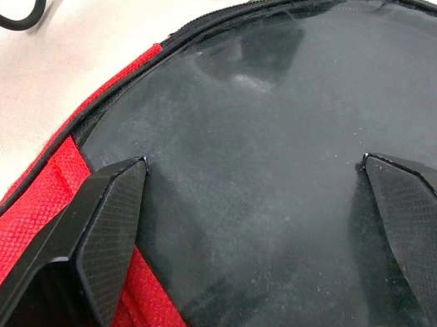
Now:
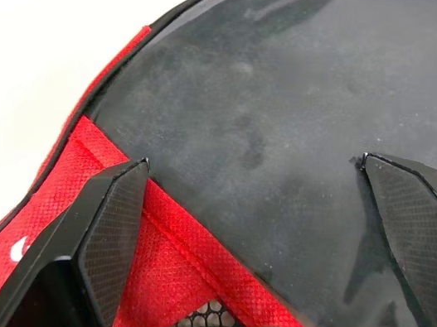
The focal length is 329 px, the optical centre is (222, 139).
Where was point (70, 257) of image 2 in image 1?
on the gripper
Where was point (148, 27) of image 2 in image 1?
[159, 45]
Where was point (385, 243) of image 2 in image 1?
on the gripper
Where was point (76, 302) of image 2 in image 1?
on the gripper
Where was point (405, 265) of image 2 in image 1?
on the gripper
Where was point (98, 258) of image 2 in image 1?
on the gripper
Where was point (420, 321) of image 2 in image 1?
on the gripper
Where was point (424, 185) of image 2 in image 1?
on the gripper
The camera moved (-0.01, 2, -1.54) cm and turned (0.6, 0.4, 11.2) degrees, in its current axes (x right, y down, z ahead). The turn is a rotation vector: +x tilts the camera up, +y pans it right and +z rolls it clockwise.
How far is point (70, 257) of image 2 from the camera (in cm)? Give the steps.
Same point in image 1: it moves with the camera, so can't triangulate
Estimated depth ≈ 5.8 cm
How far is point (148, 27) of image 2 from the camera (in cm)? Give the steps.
Same point in image 1: (159, 45)
Lens distortion: small
With the camera's turn undone = (159, 45) rotated by (-0.6, -0.4, -11.2) degrees = (140, 63)
Disparity in y = 63 - 27 = 36 px
Pixels from centre = 63 - 139 = -76 px
Depth = (focal length * move down - pixels from centre * move ahead) / disparity = (329 * 2 - (-76) * (-1.54)) / 36 = (658 - 117.04) / 36 = 540.96 / 36 = 15.0 cm
